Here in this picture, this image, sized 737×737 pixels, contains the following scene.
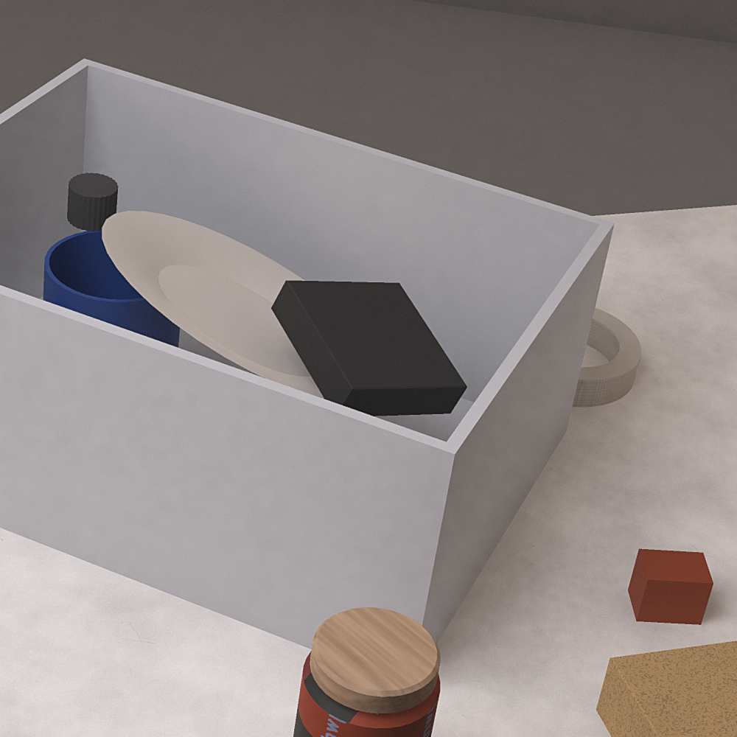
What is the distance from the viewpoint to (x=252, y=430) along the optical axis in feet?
3.383

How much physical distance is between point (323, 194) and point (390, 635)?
1.519 ft

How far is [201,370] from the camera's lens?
1.025 meters

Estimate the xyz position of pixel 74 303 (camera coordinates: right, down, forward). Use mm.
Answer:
(-187, -41, 1175)

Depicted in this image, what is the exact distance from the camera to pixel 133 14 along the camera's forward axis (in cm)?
332.7

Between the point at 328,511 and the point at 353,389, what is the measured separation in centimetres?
8.3

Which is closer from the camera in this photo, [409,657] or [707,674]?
[409,657]

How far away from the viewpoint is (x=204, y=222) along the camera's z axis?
134.3cm

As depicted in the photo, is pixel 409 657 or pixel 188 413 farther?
pixel 188 413

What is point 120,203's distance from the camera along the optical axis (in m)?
1.365

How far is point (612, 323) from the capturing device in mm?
1399

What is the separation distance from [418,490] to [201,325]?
0.668 feet

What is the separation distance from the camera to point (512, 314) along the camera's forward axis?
50.28 inches

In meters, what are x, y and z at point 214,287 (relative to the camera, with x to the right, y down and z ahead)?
(-0.100, -0.053, 1.203)

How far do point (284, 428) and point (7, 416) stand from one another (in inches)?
7.30

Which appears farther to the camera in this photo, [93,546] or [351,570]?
[93,546]

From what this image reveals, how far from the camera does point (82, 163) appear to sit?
135.9 cm
